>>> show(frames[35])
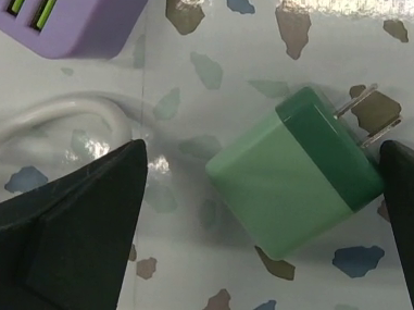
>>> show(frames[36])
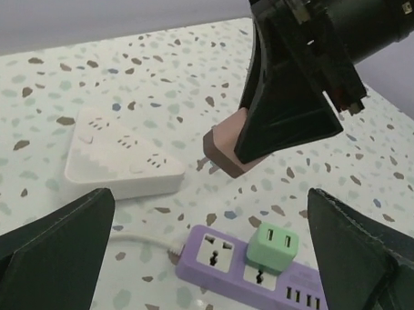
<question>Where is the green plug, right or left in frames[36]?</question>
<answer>right</answer>
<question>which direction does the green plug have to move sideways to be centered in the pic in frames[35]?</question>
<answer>left</answer>
